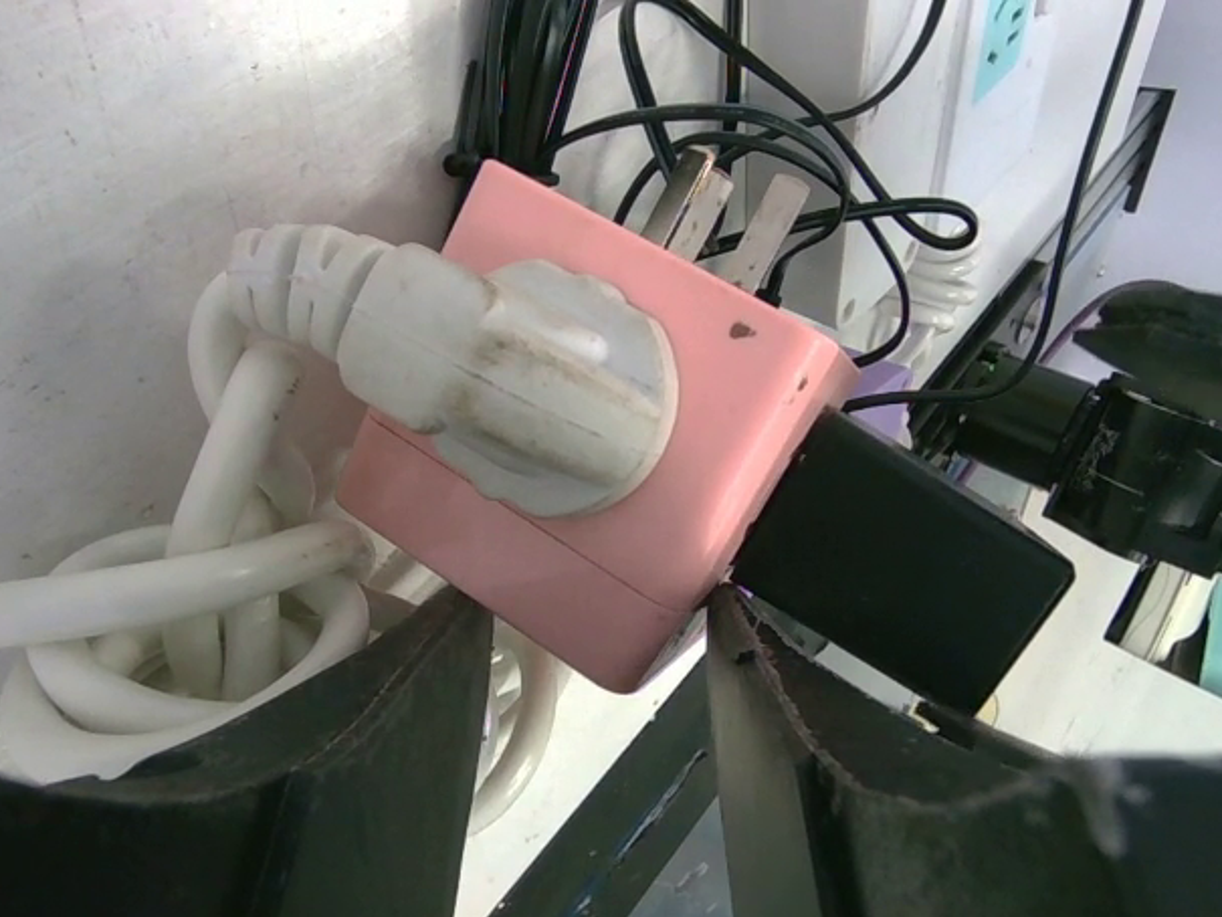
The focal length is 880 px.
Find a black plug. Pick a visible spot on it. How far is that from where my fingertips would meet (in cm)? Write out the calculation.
Where the fingertips would meet: pixel (593, 595), depth ≈ 14.9 cm
Black plug: pixel (901, 556), depth ≈ 13.3 cm
Ahead = object depth - fingertip depth = 13.3 - 14.9 = -1.6 cm
Right of the fingertips ≈ 4.8 cm
Down from the fingertips ≈ -0.8 cm
Total distance = sqrt(ahead^2 + right^2 + down^2) = sqrt((-1.6)^2 + 4.8^2 + (-0.8)^2) = 5.1 cm
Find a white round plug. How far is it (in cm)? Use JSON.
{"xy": [530, 376], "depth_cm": 10.2}
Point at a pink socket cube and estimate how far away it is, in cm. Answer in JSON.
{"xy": [709, 469], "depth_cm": 11.8}
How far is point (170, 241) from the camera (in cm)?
11.9
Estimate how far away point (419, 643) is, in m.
0.110
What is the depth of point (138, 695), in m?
0.104
